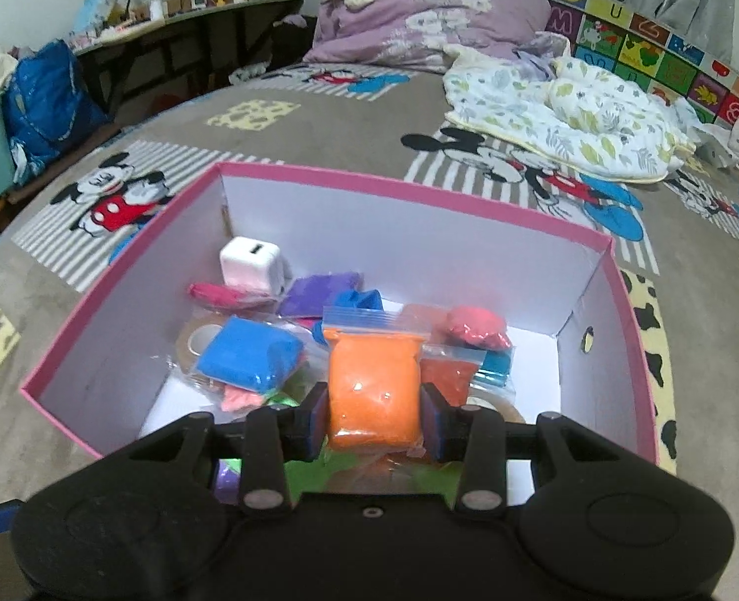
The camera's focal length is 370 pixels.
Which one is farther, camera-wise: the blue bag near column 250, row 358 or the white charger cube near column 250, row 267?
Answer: The white charger cube.
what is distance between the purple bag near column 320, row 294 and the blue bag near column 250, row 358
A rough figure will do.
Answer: 92 millimeters.
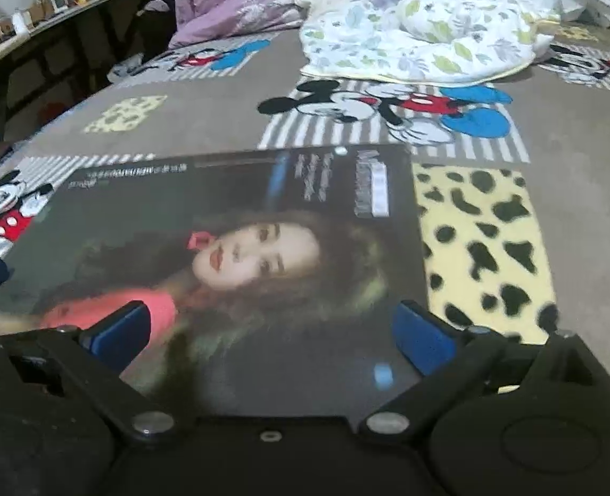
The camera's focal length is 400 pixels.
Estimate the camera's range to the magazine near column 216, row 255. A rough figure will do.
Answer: 204 millimeters.
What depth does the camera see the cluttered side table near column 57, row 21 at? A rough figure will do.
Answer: 1006 millimeters.
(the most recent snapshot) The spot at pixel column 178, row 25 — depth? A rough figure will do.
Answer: 1163 millimeters.
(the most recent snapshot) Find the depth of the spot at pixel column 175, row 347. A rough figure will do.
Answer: 166 millimeters.
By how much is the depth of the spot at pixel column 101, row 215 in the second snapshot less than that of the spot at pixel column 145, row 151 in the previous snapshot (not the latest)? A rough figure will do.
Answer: 246 millimeters.
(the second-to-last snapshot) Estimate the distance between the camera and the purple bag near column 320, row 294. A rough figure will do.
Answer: 260 millimeters.
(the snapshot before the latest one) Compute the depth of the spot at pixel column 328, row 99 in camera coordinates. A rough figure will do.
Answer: 642 millimeters.
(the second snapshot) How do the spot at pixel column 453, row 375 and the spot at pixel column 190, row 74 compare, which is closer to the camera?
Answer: The spot at pixel column 453, row 375.
